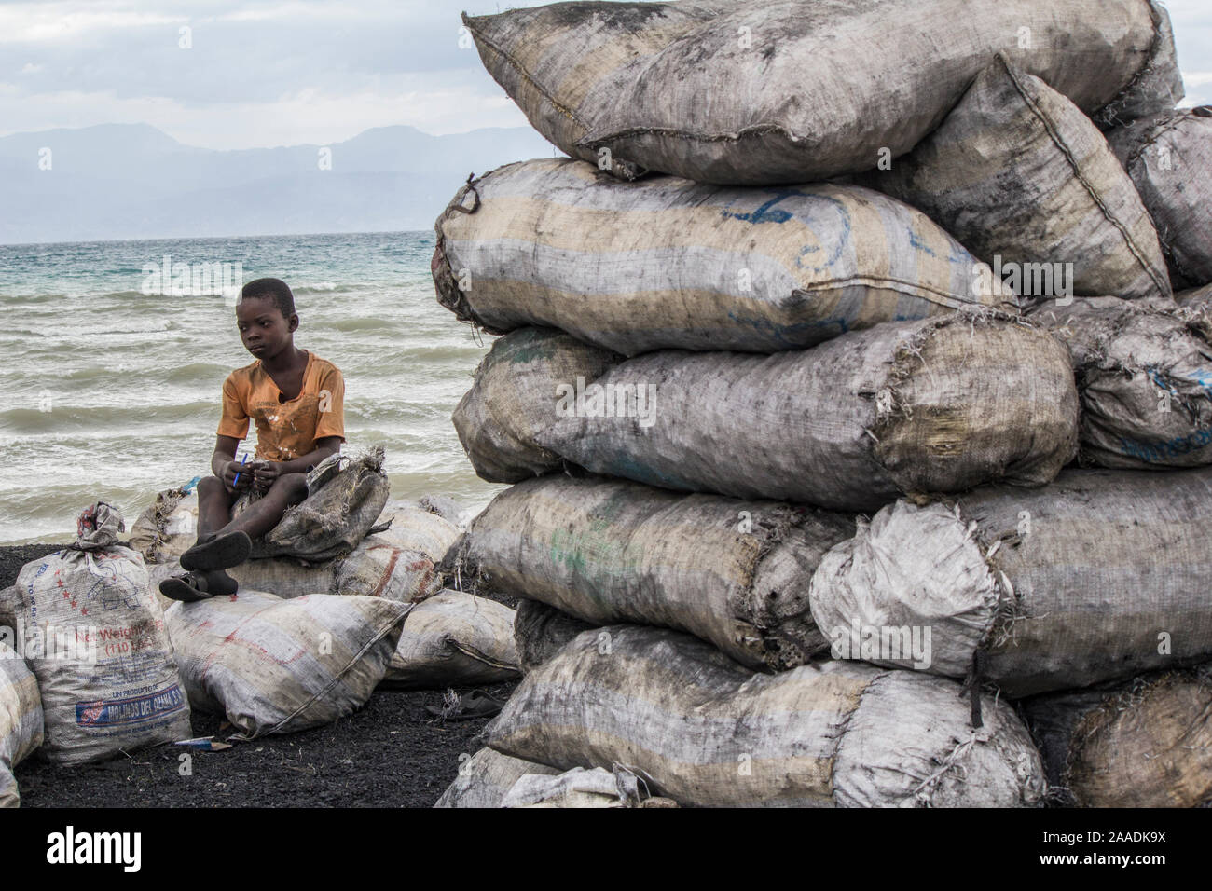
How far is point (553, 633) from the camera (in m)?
4.105
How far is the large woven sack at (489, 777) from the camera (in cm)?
368.6
